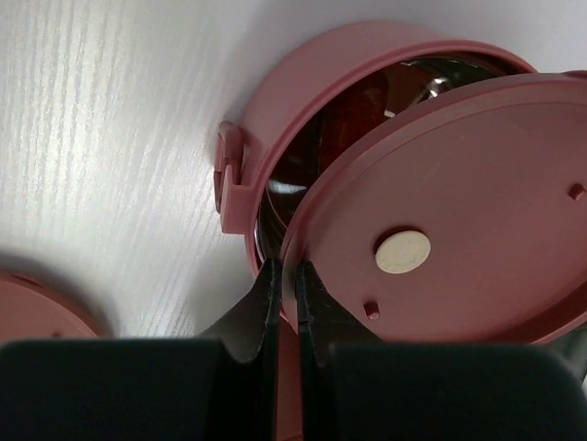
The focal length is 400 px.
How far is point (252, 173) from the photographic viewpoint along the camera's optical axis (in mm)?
146

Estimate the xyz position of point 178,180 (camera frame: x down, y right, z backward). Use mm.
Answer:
(-20, -58, -203)

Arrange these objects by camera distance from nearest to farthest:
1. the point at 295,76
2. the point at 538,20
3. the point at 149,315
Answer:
the point at 295,76
the point at 538,20
the point at 149,315

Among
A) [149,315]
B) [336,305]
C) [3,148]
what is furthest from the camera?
[149,315]

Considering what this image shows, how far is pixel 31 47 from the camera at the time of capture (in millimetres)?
160

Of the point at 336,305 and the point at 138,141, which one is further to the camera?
the point at 138,141

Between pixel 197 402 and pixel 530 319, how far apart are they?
0.634 feet

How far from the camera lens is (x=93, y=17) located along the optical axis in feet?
0.52

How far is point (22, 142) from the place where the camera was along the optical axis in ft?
0.58

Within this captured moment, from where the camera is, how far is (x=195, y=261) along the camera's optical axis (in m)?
0.23

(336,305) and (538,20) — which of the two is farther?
(538,20)

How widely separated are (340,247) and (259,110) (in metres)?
0.07

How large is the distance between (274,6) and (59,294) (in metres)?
0.18

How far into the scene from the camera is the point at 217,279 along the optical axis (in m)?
0.24

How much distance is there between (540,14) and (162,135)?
19.8 centimetres

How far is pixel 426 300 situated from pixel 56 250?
0.608ft

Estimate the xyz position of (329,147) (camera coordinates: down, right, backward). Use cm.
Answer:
(-3.2, 1.6, -17.6)

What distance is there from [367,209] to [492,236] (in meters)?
0.06

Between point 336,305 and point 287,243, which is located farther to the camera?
point 287,243

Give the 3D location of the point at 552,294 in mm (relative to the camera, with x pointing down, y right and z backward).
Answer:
(33, 114, -174)

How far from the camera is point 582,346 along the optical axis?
1.112 ft

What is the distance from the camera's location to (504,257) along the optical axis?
158mm

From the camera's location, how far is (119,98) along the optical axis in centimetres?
17.7
